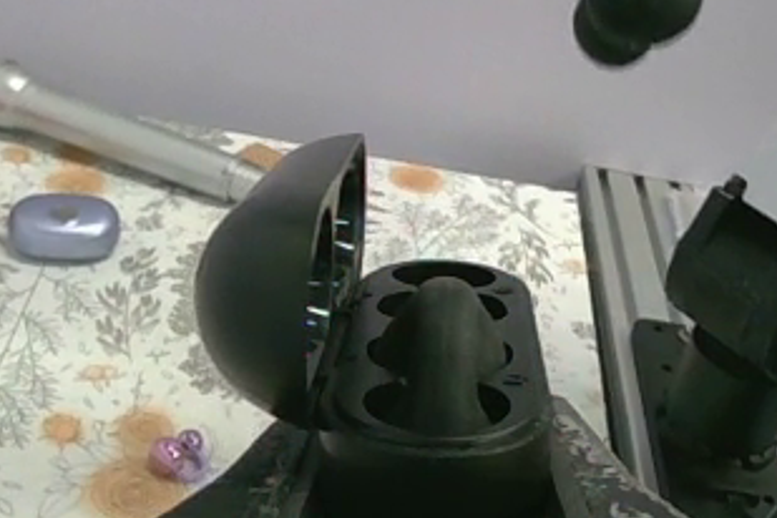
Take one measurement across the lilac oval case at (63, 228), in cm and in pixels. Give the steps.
True size ≈ 6.4 cm
Endpoints: (6, 228), (119, 228)
Apparent size = 119 - 6 = 113 px
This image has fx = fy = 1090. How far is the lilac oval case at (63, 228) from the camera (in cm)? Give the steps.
Depth = focal length * true size / apparent size = 1090 * 6.4 / 113 = 61.7 cm
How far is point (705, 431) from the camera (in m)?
0.569
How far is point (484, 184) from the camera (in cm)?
81.3
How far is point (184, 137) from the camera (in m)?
0.722
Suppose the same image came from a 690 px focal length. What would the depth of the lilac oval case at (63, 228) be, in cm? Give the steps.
Depth = focal length * true size / apparent size = 690 * 6.4 / 113 = 39.1 cm
